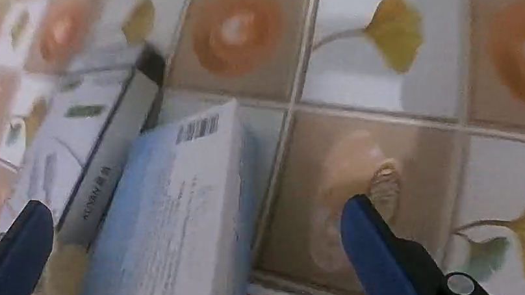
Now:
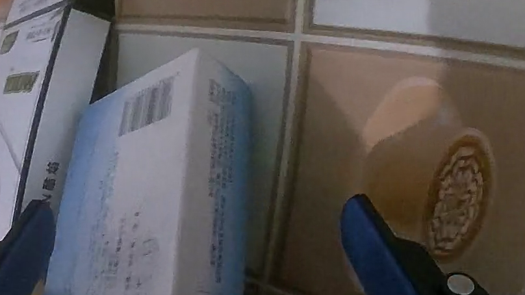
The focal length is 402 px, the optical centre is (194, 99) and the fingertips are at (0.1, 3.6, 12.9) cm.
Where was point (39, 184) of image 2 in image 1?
[94, 180]
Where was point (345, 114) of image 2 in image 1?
[314, 151]
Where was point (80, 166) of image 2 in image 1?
[137, 165]
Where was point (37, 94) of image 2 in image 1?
[104, 119]
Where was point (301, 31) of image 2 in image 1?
[293, 103]
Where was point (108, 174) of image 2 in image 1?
[166, 169]
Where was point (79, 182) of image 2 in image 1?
[138, 174]
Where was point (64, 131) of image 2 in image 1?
[118, 148]
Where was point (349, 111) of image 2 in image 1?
[317, 149]
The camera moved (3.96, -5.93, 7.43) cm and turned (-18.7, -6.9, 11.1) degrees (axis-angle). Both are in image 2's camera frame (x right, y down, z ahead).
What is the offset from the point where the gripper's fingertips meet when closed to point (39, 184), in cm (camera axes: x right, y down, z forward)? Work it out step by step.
Match in image 1: (94, 180)
Lens distortion: significant, but it mostly cancels in the depth
Without the rotation = (94, 180) rotated by (18.7, 6.9, -11.1) degrees = (150, 60)
Disparity in y = 60 - 184 = -124 px
Pixels from centre = 60 - 99 = -39 px
Depth = (focal length * move down - pixels from centre * move ahead) / disparity = (402 * (-5.93) - (-39) * 7.43) / (-124) = (-2383.86 - (-289.77)) / (-124) = -2094.09 / (-124) = 16.9 cm
Right of the camera ≈ -7.0 cm
Down from the camera ≈ 3.8 cm
From the fingertips = (right, down, depth) - fingertips = (-7.0, 3.8, 16.9) - (0.1, 3.6, 12.9) = (-7.1, 0.2, 4.0) cm
If I closed now, would that point be between the fingertips? no
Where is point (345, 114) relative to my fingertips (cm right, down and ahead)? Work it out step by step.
Match in image 1: (314, 151)
Lens distortion: small
Without the rotation = (314, 151) rotated by (18.7, 6.9, -11.1) degrees = (368, -13)
Disparity in y = -13 - 114 = -127 px
Pixels from centre = -13 - 99 = -112 px
Depth = (focal length * move down - pixels from centre * move ahead) / disparity = (402 * (-5.93) - (-112) * 7.43) / (-127) = (-2383.86 - (-832.16)) / (-127) = -1551.7 / (-127) = 12.2 cm
Right of the camera ≈ 4.8 cm
Down from the camera ≈ 0.5 cm
From the fingertips = (right, down, depth) - fingertips = (4.8, 0.5, 12.2) - (0.1, 3.6, 12.9) = (4.7, -3.1, -0.7) cm
If I closed now, would that point be between the fingertips? no
